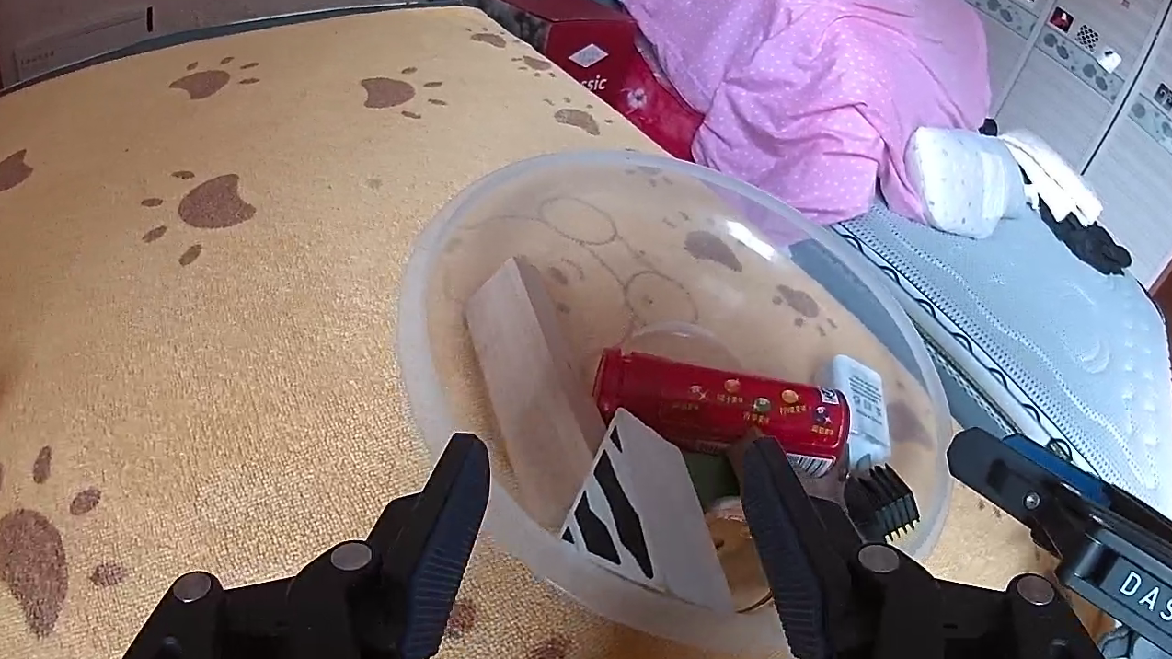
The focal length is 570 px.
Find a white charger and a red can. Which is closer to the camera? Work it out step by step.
White charger: pixel (864, 403), depth ≈ 21.5 cm
Red can: pixel (721, 403), depth ≈ 18.0 cm
Compare the depths: 18.0 < 21.5
Closer: red can
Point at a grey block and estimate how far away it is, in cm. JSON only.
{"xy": [657, 527], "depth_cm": 13.2}
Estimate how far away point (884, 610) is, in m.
0.063
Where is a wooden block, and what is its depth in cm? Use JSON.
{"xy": [528, 375], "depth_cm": 17.6}
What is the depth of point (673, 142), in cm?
132.0
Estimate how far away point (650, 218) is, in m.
0.301
